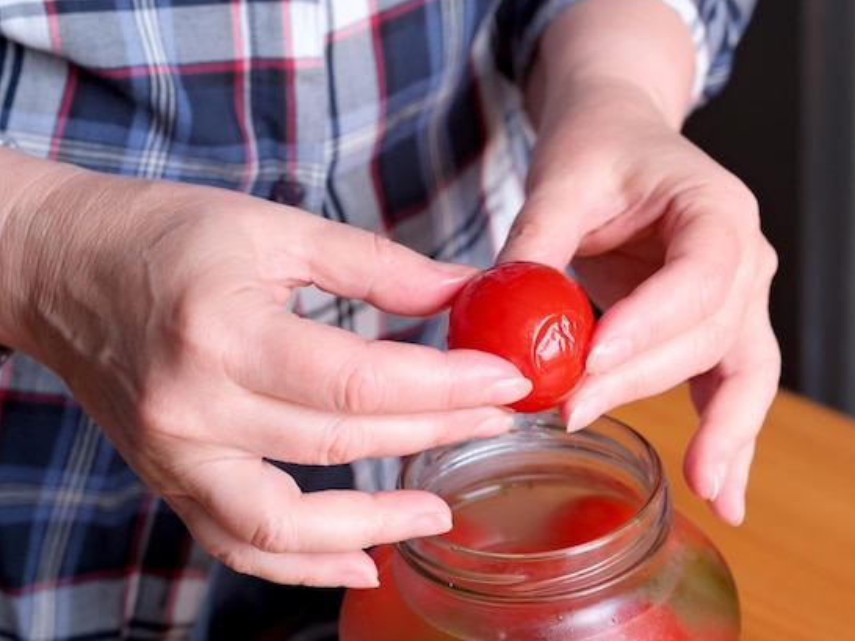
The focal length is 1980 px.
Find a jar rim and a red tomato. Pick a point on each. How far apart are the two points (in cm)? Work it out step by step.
Jar rim: at (584, 552), depth ≈ 56.8 cm
Red tomato: at (526, 326), depth ≈ 57.1 cm
Offset in the image plane ≈ 6.7 cm
Depth offset = 57.1 - 56.8 = 0.3 cm
Total distance = sqrt(offset in the image plane^2 + depth offset^2) = sqrt(6.7^2 + 0.3^2) = 6.7 cm
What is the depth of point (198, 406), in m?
0.562
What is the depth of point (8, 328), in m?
0.648
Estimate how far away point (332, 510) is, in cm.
56.9
